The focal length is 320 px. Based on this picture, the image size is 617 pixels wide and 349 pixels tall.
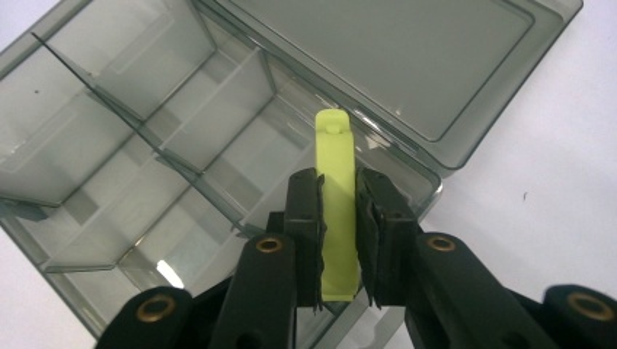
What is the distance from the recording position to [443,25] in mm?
177

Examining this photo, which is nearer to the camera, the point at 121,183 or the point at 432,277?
the point at 432,277

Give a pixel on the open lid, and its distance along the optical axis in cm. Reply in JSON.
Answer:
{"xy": [406, 58], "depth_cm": 17.4}

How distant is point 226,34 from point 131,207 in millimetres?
106

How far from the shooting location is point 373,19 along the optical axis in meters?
0.181

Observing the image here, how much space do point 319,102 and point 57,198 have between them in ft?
0.488

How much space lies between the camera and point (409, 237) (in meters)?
0.072

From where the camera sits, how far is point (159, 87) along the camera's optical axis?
6.81 inches

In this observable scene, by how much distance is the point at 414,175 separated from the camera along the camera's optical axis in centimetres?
16.0

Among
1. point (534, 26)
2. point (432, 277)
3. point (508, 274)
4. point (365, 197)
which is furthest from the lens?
point (534, 26)

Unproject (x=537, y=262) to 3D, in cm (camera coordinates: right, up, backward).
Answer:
(10.9, -4.2, -14.9)

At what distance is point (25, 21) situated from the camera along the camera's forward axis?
0.685ft

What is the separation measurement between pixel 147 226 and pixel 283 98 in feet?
0.323

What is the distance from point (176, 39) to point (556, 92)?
202mm

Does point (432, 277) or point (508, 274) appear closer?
point (432, 277)

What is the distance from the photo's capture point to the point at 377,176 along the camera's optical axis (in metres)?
0.090

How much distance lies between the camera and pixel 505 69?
168 mm

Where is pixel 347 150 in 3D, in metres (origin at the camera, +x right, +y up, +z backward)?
(0.011, 0.007, -0.091)

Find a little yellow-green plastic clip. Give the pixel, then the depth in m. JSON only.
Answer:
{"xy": [336, 197], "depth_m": 0.089}
